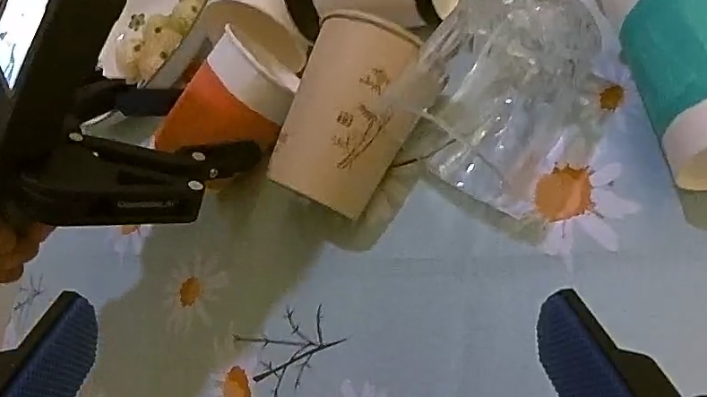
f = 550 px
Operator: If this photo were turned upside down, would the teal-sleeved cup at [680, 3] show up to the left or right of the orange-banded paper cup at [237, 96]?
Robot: left
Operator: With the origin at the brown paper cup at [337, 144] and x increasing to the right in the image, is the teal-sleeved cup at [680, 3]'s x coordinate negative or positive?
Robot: positive
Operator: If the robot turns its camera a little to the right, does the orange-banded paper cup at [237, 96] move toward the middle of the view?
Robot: no
